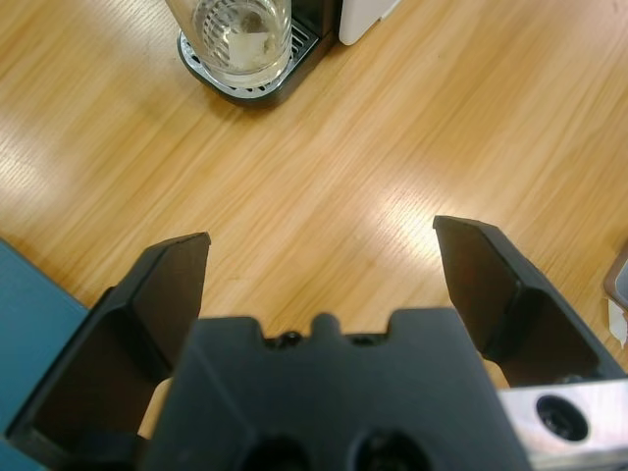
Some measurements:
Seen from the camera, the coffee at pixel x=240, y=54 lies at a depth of 16.6cm.
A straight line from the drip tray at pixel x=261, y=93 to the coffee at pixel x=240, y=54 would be 3.4cm long.
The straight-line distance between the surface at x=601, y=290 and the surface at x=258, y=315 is 26.9cm.
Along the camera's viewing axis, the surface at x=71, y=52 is 22.0cm out.
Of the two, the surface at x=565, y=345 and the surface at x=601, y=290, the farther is the surface at x=601, y=290.
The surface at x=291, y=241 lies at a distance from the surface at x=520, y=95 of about 22.2cm.
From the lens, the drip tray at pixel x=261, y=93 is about 19.9cm away.
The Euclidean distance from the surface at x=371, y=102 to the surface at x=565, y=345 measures 21.7cm.
